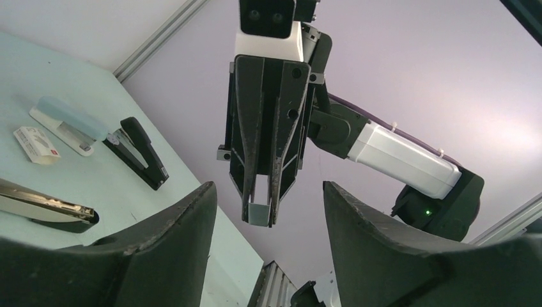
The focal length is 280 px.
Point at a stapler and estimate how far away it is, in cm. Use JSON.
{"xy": [128, 142], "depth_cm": 54.9}
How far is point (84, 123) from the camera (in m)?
0.445
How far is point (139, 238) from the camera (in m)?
0.074
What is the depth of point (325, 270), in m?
0.805
